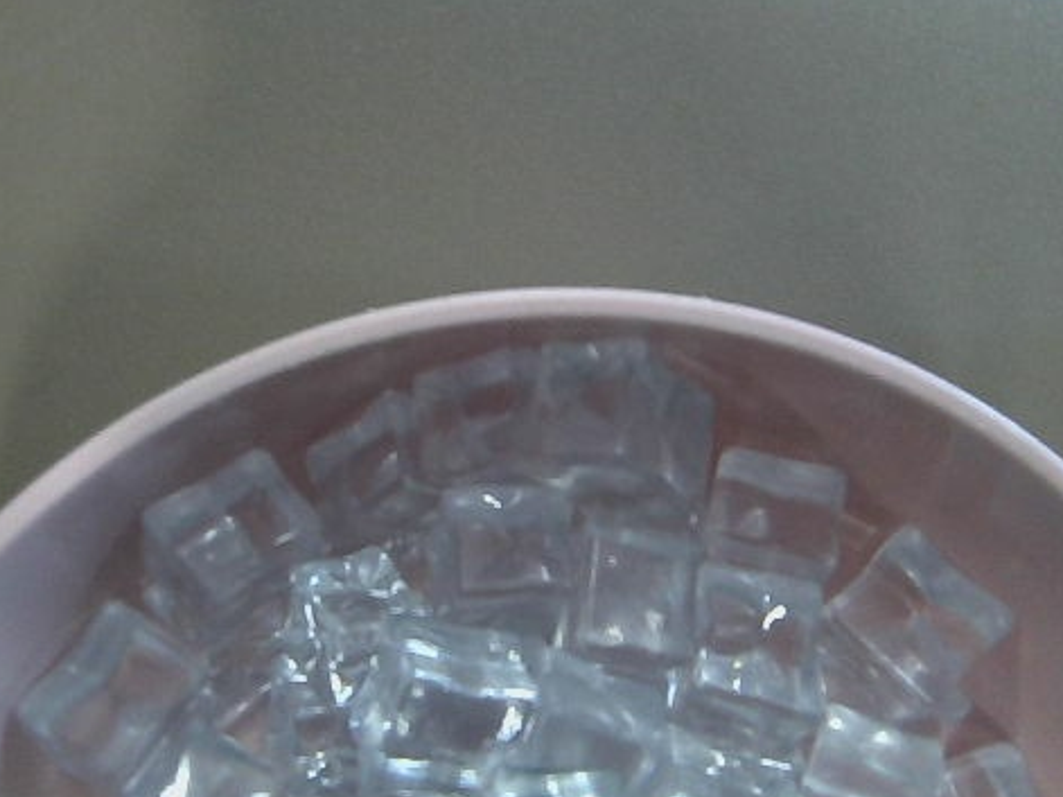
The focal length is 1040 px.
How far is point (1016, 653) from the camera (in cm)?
17.6
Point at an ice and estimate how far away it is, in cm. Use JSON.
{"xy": [772, 509], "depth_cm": 18.1}
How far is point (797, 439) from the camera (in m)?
0.183
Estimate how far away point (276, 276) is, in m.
0.224
